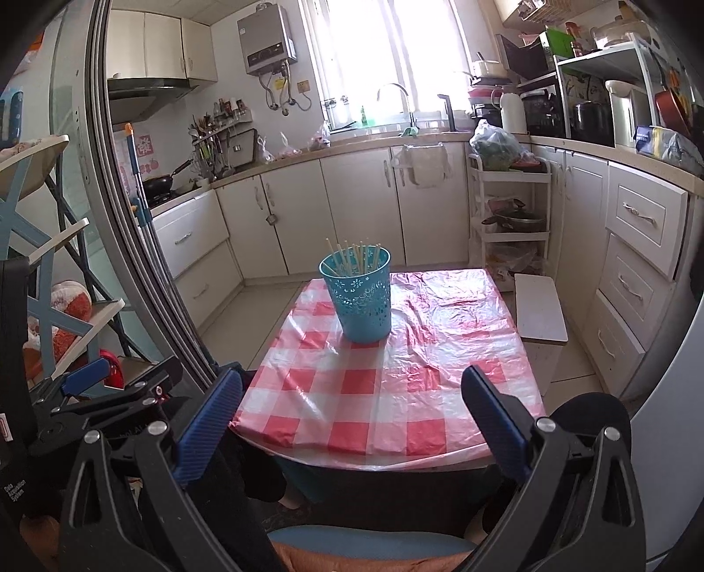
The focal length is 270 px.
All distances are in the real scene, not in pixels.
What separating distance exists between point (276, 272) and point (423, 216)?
3.250 feet

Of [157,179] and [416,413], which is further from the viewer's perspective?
[157,179]

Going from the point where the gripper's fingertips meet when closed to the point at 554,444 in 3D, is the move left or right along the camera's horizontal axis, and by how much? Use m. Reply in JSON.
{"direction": "right", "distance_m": 0.060}

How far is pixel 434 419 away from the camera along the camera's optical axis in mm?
350

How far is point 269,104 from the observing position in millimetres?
1567

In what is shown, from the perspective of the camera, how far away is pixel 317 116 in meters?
1.599

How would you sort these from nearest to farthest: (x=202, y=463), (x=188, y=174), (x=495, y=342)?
(x=202, y=463)
(x=495, y=342)
(x=188, y=174)

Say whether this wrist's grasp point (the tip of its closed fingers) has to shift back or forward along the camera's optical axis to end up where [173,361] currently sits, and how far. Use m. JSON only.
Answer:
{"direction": "forward", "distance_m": 0.020}

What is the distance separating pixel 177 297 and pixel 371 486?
794 millimetres

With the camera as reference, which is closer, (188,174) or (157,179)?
(157,179)

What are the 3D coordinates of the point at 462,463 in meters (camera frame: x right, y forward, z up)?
(0.147, 0.288, -0.225)

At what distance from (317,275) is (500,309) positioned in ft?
4.277

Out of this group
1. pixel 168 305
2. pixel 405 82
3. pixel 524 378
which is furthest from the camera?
pixel 405 82

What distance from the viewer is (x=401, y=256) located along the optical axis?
1507mm

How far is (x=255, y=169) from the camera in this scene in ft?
4.478

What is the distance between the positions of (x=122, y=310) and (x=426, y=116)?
76.46 inches

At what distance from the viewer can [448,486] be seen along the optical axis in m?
0.581

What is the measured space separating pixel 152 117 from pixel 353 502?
8.450ft

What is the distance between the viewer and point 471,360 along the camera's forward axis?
0.432 metres

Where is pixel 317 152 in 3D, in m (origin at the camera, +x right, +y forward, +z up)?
(-0.182, 1.268, 0.739)

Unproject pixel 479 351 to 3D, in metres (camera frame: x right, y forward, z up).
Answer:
(0.231, 0.443, -0.103)

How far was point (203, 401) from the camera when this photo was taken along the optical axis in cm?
8.4

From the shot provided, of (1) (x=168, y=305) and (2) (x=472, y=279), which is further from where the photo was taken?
(2) (x=472, y=279)

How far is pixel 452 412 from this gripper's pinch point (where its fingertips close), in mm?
298

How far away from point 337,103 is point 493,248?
1.446 metres

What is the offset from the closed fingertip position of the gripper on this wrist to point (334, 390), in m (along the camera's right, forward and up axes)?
(-0.030, 0.311, -0.125)

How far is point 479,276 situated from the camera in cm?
64.9
